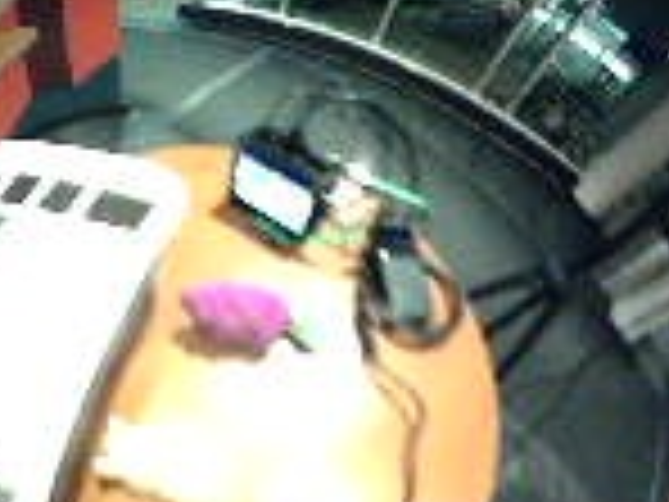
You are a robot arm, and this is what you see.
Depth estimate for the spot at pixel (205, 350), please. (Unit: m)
approx. 0.349 m
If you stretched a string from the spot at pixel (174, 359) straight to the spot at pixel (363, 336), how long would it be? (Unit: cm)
approx. 22.0 cm
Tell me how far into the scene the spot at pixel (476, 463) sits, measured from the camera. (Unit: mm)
approx. 347 mm
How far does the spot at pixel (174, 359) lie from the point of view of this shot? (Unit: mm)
approx. 332 mm
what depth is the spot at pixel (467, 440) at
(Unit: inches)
approx. 14.3 in
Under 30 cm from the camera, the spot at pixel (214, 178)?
no
